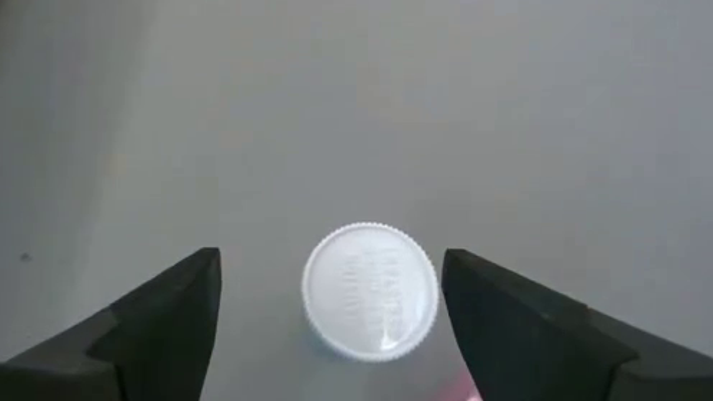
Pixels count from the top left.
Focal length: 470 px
How much is the width of the white cap located at <368, 288>? A rough figure will do. About 3 centimeters.
